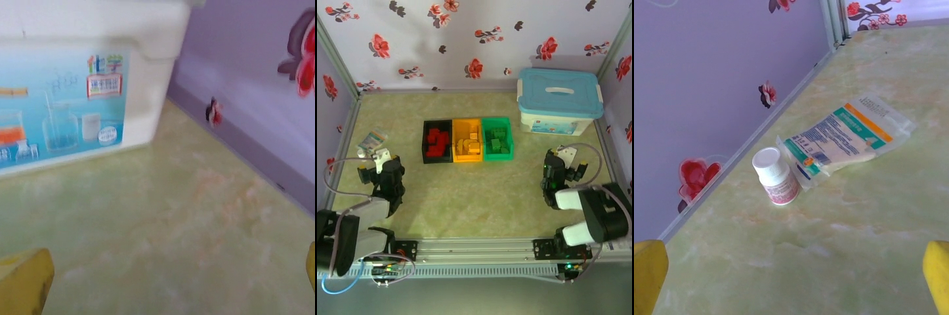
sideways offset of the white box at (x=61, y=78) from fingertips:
Left: 8.3 cm.
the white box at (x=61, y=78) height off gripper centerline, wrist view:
Up: 4.7 cm.
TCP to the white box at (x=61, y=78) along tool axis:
12.2 cm.
